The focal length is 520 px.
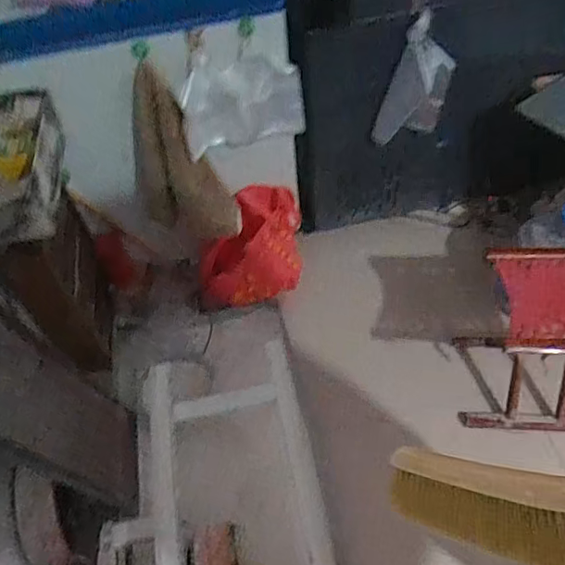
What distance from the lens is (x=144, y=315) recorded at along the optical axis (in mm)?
1488

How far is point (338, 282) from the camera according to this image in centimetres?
182.9

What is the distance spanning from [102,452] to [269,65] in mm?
965

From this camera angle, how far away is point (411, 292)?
68.20 inches

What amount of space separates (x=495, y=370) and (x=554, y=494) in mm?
1017

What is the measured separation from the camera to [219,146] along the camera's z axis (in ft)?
4.215

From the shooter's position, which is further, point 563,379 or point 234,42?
point 563,379

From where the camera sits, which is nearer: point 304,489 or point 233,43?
point 233,43

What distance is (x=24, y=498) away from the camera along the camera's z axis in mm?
1008

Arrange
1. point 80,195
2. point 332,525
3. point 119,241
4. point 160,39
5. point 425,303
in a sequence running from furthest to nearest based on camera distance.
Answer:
point 425,303, point 119,241, point 80,195, point 332,525, point 160,39

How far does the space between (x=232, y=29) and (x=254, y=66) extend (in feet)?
0.321

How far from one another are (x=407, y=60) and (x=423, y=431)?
0.953 metres

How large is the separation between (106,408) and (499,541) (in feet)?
3.347

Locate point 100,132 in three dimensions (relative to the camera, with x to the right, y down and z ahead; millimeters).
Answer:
(-435, -358, 1238)

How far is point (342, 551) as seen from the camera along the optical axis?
1220mm

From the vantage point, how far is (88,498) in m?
1.109

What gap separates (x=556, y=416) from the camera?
1.381 meters

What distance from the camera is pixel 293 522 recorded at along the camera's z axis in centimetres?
123.3

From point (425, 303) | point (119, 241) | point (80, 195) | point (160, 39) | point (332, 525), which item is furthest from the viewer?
point (425, 303)

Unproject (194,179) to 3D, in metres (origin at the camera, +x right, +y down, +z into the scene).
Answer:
(-0.223, -0.263, 1.319)

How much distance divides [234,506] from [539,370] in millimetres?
862

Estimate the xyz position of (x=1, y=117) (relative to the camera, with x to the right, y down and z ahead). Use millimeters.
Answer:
(-613, -360, 1128)
